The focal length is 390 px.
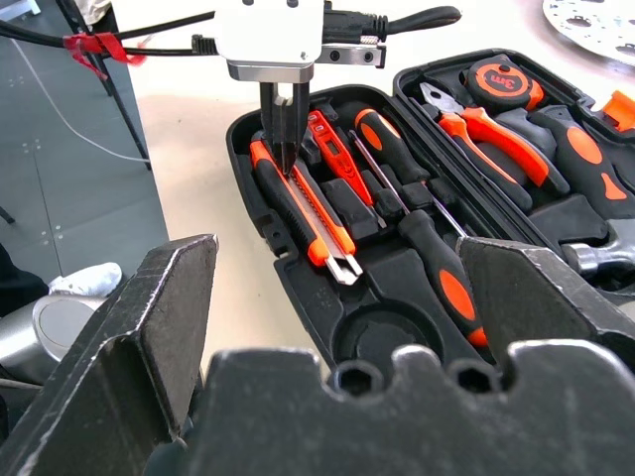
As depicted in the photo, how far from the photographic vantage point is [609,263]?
0.235m

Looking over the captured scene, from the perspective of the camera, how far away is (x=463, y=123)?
0.296 m

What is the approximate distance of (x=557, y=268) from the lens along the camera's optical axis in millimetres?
71

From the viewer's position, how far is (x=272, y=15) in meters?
0.177

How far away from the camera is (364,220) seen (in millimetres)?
254

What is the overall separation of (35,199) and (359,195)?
1.254 m

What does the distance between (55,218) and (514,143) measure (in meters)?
1.224

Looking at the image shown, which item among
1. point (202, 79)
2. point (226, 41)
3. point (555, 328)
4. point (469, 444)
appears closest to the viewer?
point (469, 444)

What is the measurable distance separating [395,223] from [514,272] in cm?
18.4

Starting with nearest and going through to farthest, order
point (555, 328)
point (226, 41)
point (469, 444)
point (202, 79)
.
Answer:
point (469, 444), point (555, 328), point (226, 41), point (202, 79)

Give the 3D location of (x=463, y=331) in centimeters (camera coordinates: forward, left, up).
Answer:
(21.2, -8.0, -4.9)

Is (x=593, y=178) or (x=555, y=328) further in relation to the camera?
(x=593, y=178)

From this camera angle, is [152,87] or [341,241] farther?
[152,87]

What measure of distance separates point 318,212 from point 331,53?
9.6cm

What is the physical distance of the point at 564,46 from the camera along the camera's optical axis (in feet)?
1.321

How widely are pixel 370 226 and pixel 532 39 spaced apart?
1.036ft

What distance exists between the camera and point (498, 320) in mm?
86

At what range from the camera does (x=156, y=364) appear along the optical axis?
63 millimetres

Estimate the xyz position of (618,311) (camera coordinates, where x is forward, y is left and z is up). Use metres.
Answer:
(0.062, -0.048, -0.011)

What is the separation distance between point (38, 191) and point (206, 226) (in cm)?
120.7

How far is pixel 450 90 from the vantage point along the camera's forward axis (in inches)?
13.01

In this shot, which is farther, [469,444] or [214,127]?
[214,127]

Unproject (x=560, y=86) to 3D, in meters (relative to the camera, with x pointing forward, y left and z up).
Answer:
(0.327, -0.204, 0.127)
